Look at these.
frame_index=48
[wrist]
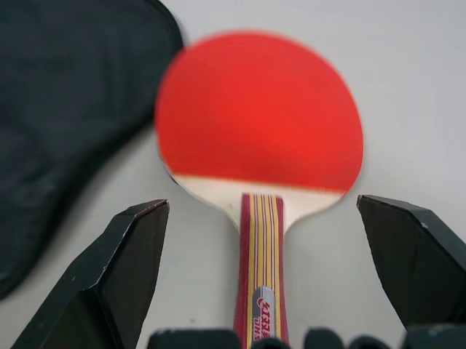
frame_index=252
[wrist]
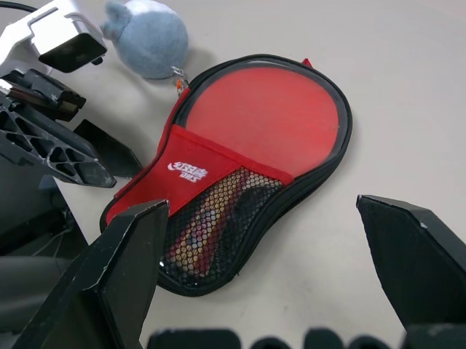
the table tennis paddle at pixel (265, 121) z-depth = 28 cm
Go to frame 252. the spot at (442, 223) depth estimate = 7 cm
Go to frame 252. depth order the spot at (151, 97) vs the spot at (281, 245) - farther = The spot at (151, 97)
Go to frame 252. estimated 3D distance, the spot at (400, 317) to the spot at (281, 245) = 15 cm
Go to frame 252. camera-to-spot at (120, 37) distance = 29 cm
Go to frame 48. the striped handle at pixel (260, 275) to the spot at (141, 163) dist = 10 cm
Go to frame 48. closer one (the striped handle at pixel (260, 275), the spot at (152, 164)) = The striped handle at pixel (260, 275)
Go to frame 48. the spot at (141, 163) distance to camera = 19 cm
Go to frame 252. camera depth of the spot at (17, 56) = 19 cm
